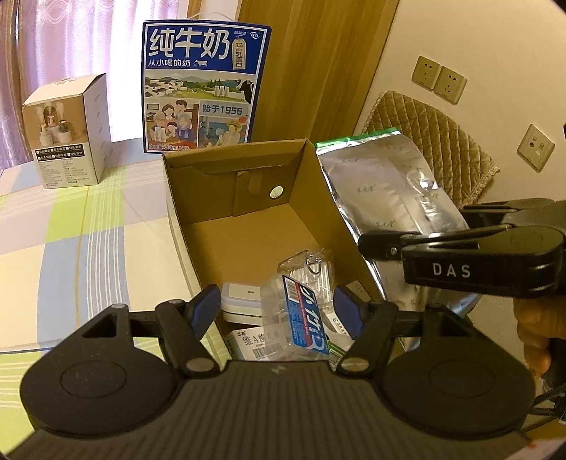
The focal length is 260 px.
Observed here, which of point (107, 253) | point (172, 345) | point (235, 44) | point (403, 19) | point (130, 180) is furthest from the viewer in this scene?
point (403, 19)

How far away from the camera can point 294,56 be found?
581mm

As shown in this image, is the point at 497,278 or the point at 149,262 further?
the point at 149,262

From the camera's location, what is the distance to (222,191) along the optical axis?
37.4cm

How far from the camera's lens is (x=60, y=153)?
0.328m

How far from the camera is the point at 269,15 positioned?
46.6 cm

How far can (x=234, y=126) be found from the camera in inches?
19.15

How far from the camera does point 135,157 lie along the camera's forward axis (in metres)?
0.480

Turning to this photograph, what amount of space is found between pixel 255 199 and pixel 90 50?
3.925 feet

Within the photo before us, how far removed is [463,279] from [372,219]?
0.100m

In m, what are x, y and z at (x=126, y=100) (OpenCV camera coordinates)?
(-0.781, -0.642, 1.067)

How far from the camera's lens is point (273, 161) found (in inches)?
14.77

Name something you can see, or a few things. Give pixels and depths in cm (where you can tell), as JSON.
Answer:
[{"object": "bag", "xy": [382, 198], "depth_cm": 18.7}, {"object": "checked table", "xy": [81, 241], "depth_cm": 31.9}, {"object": "white box", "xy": [67, 131], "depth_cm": 30.9}, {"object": "small white carton", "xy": [251, 345], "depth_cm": 19.7}, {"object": "white case", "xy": [241, 301], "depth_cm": 26.5}, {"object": "clear packet", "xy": [301, 311]}]

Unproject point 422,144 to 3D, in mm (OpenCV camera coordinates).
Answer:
(393, -225, 630)

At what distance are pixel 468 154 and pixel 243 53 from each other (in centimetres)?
56.0

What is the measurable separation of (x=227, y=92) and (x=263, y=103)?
0.234 m

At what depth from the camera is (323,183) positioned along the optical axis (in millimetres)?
372

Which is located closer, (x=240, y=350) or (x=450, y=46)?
(x=240, y=350)
